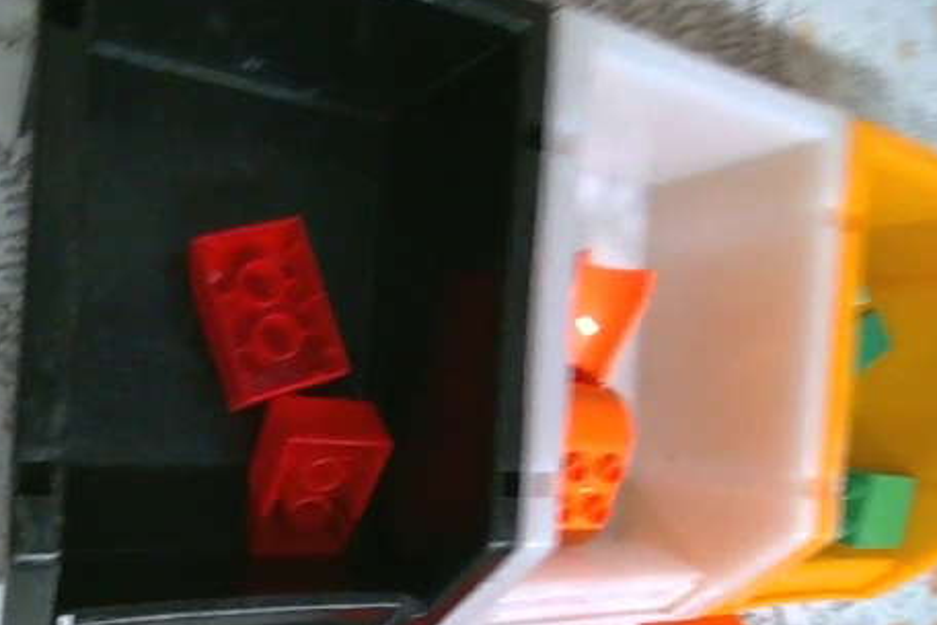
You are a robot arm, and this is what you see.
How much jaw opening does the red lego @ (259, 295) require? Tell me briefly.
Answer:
Width-wise, the red lego @ (259, 295) comes in at 3.6 centimeters.
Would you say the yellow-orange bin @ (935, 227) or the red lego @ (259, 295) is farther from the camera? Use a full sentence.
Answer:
Between the yellow-orange bin @ (935, 227) and the red lego @ (259, 295), the object deeper in the scene is the yellow-orange bin.
